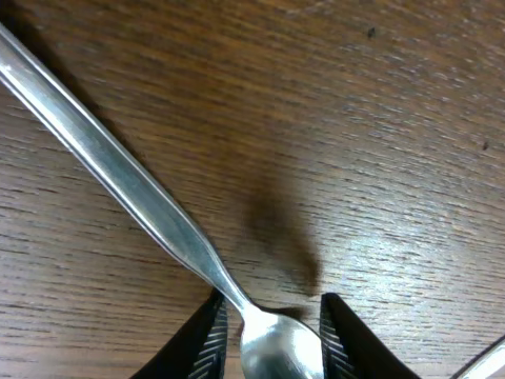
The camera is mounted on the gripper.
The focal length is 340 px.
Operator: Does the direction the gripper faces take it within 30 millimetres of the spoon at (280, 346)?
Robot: yes
